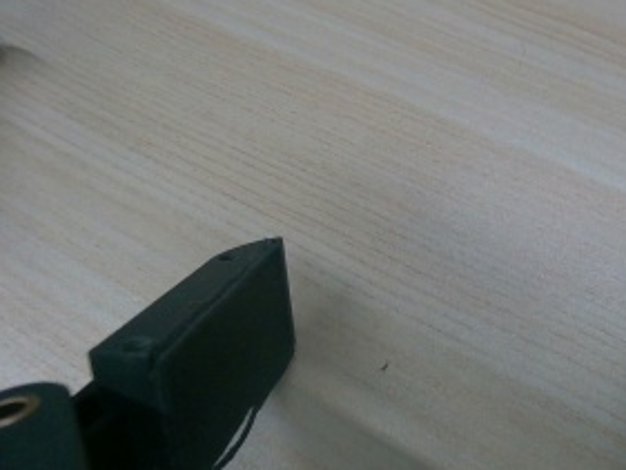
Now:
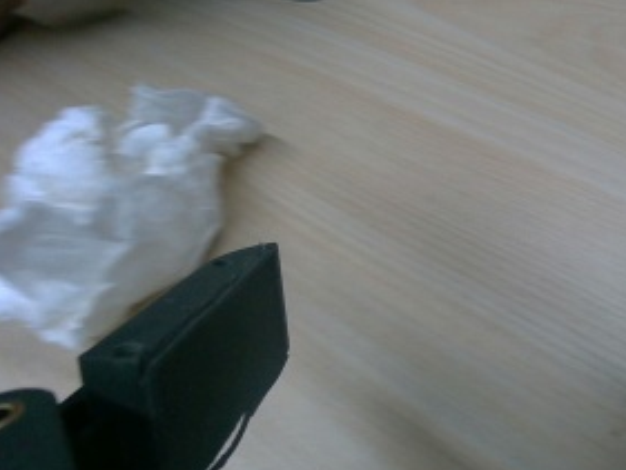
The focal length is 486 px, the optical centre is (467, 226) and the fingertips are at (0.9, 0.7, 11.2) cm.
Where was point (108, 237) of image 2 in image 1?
out of view
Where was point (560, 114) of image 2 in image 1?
[375, 23]
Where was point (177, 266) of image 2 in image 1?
out of view
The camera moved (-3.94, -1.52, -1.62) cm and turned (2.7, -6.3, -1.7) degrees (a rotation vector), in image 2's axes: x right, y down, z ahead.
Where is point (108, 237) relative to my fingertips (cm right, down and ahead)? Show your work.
Same point in image 1: out of view, so can't triangulate
Depth ≈ 12.5 cm
Right of the camera = (x - centre x) × depth / focal length = (108 - 467) × 12.5 / 486 = -9.2 cm
Down from the camera = (y - centre y) × depth / focal length = (237 - 226) × 12.5 / 486 = 0.3 cm
From the fingertips = (right, down, depth) - fingertips = (-9.2, 0.3, 12.5) - (0.9, 0.7, 11.2) = (-10.1, -0.4, 1.3) cm
Between the fingers? no
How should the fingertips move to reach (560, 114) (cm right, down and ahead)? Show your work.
Same point in image 1: (375, 23)
Lens distortion: small
Corrected for the turn = (375, 23) rotated by (-2.7, 6.3, 1.7) degrees = (436, 50)
Shift in x = 436 - 560 = -124 px
Pixels from centre = 436 - 467 = -31 px
Depth = (focal length × move right - pixels from centre × move ahead) / shift = (486 × (-3.94) - (-31) × (-1.62)) / (-124) = (-1914.84 - 50.22) / (-124) = -1965.06 / (-124) = 15.8 cm
Right of the camera = (x - centre x) × depth / focal length = (560 - 467) × 15.8 / 486 = 3.0 cm
Down from the camera = (y - centre y) × depth / focal length = (114 - 226) × 15.8 / 486 = -3.6 cm
From the fingertips = (right, down, depth) - fingertips = (3.0, -3.6, 15.8) - (0.9, 0.7, 11.2) = (2.1, -4.3, 4.6) cm
Between the fingers? no
